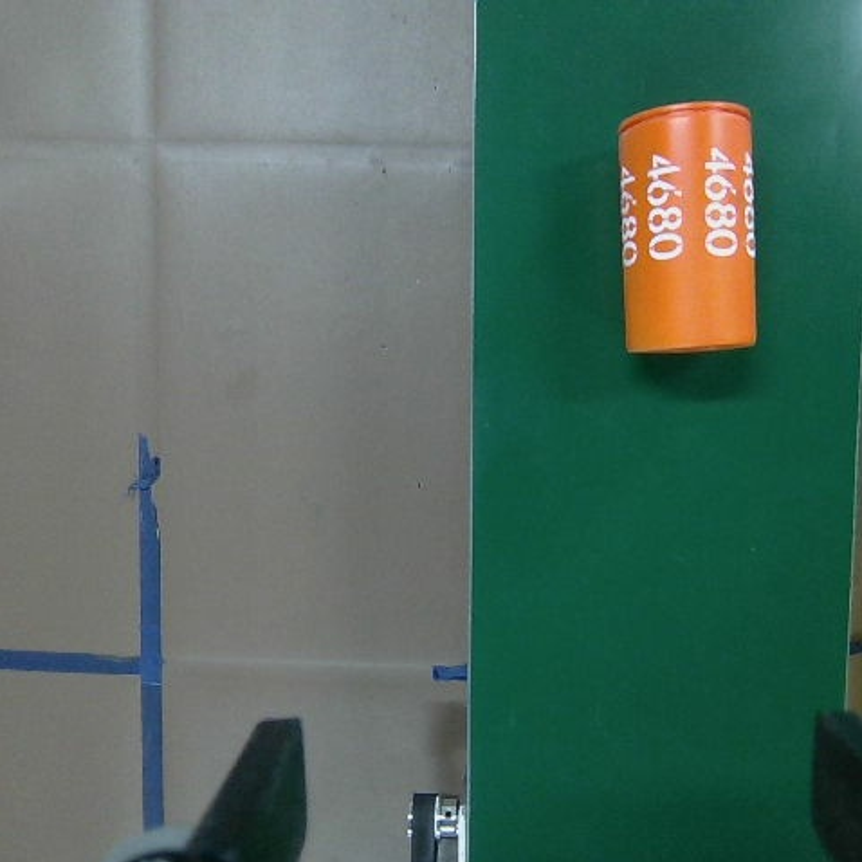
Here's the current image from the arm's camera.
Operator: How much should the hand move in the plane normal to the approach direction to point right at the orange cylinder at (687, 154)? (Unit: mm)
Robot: The alignment correction needed for the orange cylinder at (687, 154) in the gripper's frame is 55 millimetres to the right and 142 millimetres up.
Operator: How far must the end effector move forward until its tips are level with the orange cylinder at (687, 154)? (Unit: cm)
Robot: 14.0 centimetres from the fingertips.
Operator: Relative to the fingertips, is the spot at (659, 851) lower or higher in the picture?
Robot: In the picture, the spot at (659, 851) appears lower than the fingertips.
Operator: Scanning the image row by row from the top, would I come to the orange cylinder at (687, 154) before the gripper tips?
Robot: Yes.
